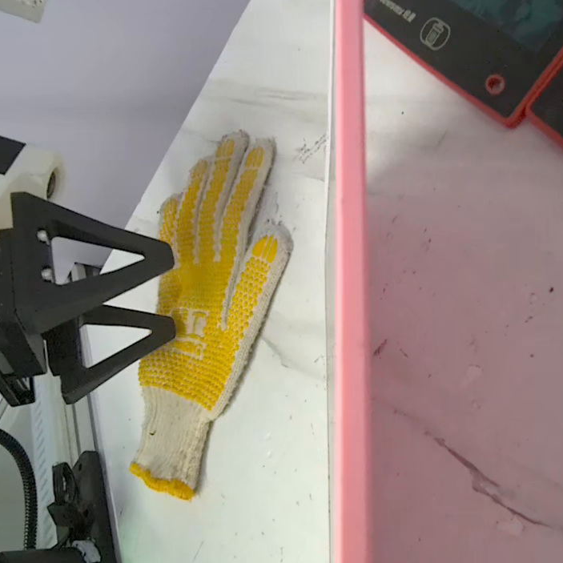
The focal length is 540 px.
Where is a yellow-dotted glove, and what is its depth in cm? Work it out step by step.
Location: (210, 291)
Edge pixels: (188, 500), (239, 131)
Apparent size = √((239 - 188)² + (500 - 131)²) = 373 px
Physical size ≈ 23.4 cm
Depth = focal length · physical size / apparent size = 540 · 23.4 / 373 = 33.9 cm
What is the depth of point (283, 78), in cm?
35.9
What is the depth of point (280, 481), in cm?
28.7
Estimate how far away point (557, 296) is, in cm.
20.4
